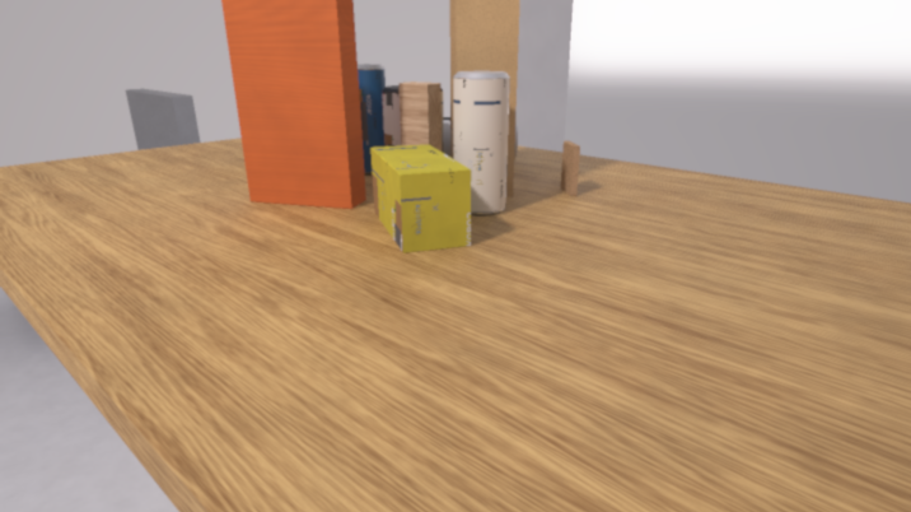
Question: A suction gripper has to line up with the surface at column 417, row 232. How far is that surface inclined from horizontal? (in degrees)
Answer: 90

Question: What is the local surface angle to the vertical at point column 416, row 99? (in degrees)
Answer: 0

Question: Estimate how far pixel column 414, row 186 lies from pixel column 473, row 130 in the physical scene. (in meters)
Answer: 0.12

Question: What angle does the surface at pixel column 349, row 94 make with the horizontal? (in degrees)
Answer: 89

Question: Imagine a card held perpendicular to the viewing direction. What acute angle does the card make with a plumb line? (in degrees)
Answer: 20

